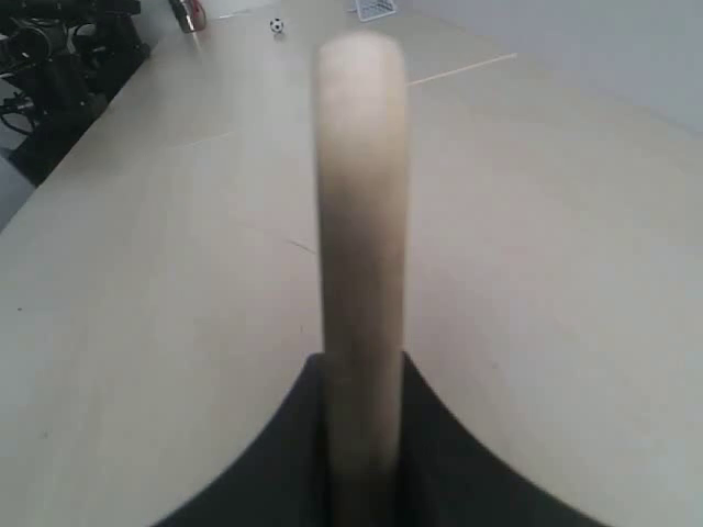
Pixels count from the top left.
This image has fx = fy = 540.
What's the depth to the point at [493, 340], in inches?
12.7 in

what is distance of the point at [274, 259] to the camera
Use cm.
45.7 cm

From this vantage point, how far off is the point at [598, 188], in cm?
44.1 cm

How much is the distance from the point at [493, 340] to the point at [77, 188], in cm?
60.8 cm

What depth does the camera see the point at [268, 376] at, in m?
0.340 m

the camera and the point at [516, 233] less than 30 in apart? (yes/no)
yes

